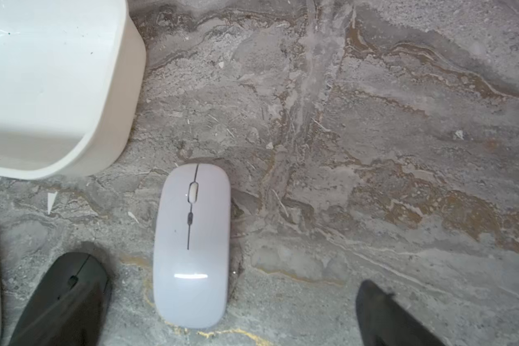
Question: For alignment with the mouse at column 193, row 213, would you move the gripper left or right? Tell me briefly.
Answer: Confirmed: left.

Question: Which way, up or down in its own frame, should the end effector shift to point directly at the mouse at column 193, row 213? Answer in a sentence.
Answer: The gripper should go down.

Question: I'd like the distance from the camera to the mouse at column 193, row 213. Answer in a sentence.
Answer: I'd say 0.205 m.

